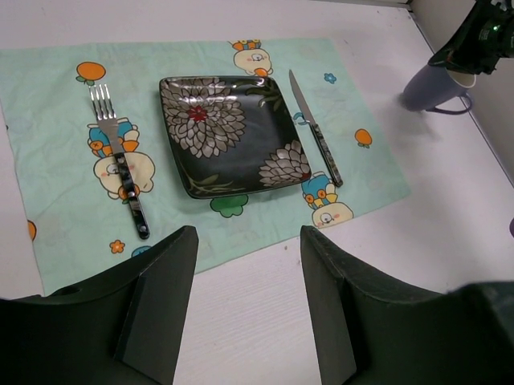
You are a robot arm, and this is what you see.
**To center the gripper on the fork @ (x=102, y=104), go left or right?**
Left

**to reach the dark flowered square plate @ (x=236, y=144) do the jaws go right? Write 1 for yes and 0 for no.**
0

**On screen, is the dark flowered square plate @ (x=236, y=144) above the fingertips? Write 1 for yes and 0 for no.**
1

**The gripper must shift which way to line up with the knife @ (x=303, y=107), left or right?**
Right

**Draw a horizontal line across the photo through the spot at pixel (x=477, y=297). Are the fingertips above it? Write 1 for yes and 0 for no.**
1

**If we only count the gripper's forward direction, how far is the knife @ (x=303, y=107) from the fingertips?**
0.380 m

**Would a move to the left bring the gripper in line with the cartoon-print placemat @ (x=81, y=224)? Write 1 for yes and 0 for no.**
1

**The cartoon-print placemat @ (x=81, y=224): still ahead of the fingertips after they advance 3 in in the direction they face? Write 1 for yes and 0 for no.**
1

